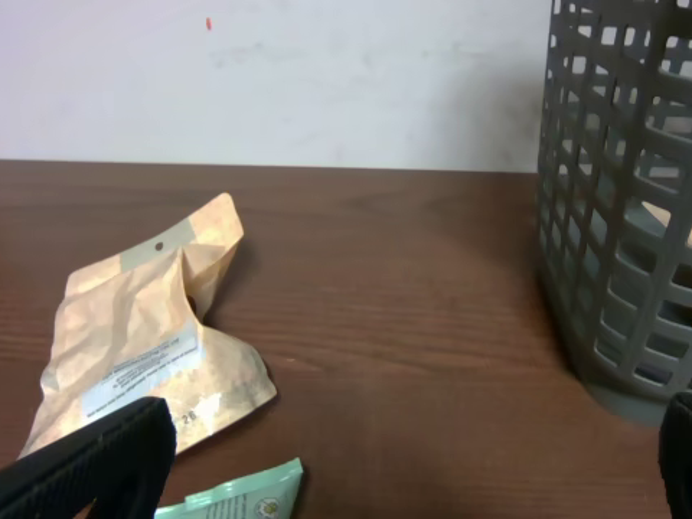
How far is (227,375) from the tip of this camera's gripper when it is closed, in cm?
19.2

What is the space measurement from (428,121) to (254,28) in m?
0.224

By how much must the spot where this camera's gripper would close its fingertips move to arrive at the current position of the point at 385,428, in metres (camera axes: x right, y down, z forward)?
(0.016, 0.068, 0.186)

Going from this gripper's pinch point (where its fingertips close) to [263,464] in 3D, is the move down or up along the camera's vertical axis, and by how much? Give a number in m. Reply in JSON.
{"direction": "down", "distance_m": 0.080}

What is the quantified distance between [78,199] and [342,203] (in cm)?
29.4

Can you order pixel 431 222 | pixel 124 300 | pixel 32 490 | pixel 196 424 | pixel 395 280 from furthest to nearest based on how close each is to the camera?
pixel 431 222 → pixel 395 280 → pixel 124 300 → pixel 196 424 → pixel 32 490

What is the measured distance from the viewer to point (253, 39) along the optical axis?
539mm

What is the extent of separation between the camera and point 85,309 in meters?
0.359

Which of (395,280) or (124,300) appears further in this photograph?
(395,280)

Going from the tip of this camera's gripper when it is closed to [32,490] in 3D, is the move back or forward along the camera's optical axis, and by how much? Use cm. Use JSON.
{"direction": "back", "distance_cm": 2.9}

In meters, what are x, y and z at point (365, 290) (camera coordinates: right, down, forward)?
(0.018, 0.026, 0.397)

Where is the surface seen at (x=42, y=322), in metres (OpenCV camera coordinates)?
(-0.227, 0.047, 0.376)

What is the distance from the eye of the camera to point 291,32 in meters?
0.529

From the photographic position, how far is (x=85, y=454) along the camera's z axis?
73 mm

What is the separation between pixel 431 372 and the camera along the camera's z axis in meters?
0.316

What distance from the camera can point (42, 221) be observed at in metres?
0.510

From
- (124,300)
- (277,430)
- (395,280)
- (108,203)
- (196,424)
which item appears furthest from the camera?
(108,203)

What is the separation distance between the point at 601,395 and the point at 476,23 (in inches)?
16.05

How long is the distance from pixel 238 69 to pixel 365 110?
0.154m

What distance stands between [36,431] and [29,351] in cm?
8.8

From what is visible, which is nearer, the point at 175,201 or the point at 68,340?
the point at 68,340

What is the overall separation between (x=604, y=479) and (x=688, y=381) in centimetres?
7.1

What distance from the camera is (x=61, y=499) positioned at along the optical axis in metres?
0.068

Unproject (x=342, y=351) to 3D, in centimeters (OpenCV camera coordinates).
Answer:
(-0.2, 6.5, 33.7)

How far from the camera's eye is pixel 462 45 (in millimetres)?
513

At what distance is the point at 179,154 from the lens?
629 millimetres

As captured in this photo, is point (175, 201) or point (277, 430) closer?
point (277, 430)
